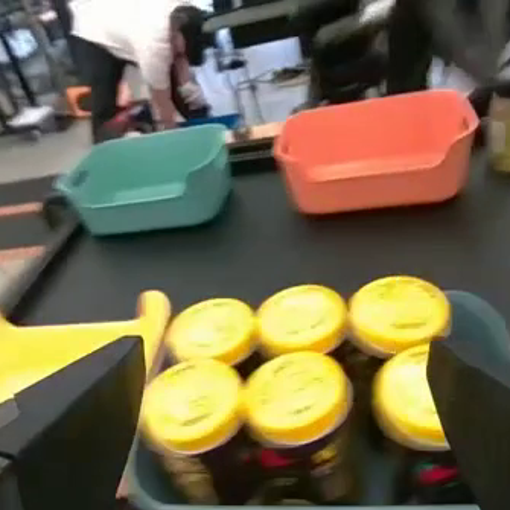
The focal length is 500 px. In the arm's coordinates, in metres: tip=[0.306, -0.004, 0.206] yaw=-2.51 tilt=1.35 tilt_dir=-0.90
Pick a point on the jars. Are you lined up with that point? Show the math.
Jars: pixel (302, 325)
Going straight down, the gripper lands: below the picture
Gap right in the picture ≈ 0.003 m
Gap up in the picture ≈ 0.130 m
Picture right, in the arm's axes = (cos(yaw), sin(yaw)) = (cos(-2.51), sin(-2.51)) = (-0.807, -0.590)
Picture up, in the arm's axes = (-sin(yaw), cos(yaw)) = (0.590, -0.807)
Move = gap right · picture right + gap up · picture up = 0.003 · (-0.807, -0.590) + 0.130 · (0.590, -0.807) = (0.074, -0.107) m
Target = tip + move = (0.306, -0.004) + (0.074, -0.107) = (0.380, -0.111) m
Distance to move = √(0.074² + (-0.107)²) = 0.130 m
Lined up (within 0.02 m)? 0.130 ≥ 0.02, so no
